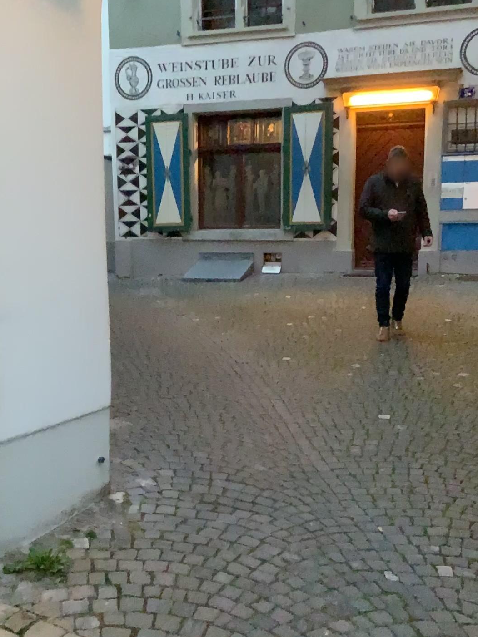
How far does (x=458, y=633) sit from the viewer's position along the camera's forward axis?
7.35ft

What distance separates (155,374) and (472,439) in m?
2.13

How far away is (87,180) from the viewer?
279 cm

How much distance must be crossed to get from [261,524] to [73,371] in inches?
38.4

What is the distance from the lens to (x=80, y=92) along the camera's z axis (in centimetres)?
275

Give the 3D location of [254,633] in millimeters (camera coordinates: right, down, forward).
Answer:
(46, 940, 2144)

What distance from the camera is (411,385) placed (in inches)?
196

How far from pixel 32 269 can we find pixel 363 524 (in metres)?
1.67

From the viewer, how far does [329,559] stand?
2.67m

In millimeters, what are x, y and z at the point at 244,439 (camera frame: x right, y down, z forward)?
(28, 659, 3919)

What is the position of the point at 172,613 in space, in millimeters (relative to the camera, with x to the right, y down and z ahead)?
(-204, 909, 2210)

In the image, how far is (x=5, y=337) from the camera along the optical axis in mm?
2468

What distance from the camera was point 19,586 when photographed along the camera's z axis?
227 centimetres

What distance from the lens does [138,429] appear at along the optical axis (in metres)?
3.95

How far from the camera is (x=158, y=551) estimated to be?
260 centimetres

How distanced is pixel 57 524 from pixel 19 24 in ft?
5.94
